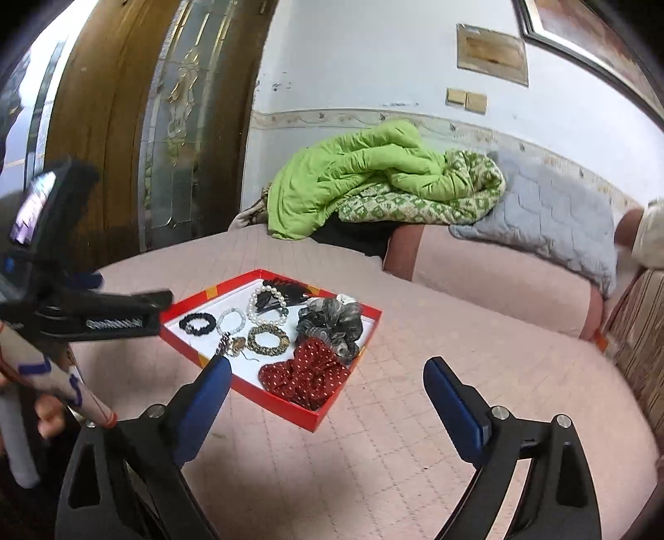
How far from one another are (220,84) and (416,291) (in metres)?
1.249

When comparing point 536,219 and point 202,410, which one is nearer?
point 202,410

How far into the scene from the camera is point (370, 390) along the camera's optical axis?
301 millimetres

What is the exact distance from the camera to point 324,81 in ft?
3.118

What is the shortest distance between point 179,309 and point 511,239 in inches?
32.58

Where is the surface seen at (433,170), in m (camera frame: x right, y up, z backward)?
(0.351, 0.387, -0.736)

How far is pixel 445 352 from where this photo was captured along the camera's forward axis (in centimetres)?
39.7

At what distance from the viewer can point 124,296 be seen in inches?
5.05

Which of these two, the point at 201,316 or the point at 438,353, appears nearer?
the point at 201,316

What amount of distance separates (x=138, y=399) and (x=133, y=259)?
0.501 metres

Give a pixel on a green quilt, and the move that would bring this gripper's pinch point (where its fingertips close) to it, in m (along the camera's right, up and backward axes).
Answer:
(353, 178), offset (0.087, 0.410, -0.692)

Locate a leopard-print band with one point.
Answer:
[269,339]

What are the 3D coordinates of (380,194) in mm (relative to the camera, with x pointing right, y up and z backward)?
(178, 309, -803)

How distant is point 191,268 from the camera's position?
0.540 metres

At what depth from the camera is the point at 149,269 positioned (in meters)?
0.495

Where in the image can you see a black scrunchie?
(198, 323)

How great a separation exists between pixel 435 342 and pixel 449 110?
3.045ft

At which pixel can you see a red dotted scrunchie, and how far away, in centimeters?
(309,376), 26.2 centimeters

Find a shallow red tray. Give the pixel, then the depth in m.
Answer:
(286, 408), 0.224 m

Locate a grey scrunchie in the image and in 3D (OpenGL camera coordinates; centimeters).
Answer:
(332, 322), at (0.6, -4.8, -34.5)

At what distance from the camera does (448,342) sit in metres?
0.429

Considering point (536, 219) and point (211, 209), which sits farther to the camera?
point (211, 209)

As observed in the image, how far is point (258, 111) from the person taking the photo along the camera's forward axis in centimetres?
109.4
